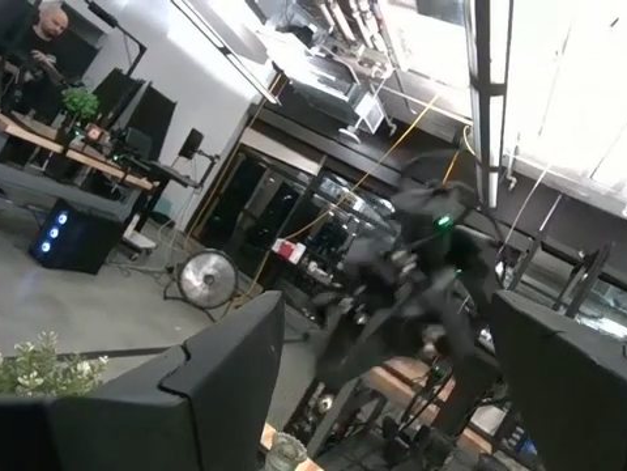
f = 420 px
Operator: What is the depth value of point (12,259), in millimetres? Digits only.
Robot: 3183
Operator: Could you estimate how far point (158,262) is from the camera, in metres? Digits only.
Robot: 4.625
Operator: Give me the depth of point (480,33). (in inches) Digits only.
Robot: 63.6
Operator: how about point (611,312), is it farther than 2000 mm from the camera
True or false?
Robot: True.
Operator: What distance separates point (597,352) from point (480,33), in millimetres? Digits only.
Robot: 1855
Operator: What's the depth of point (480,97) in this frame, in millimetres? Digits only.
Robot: 1931
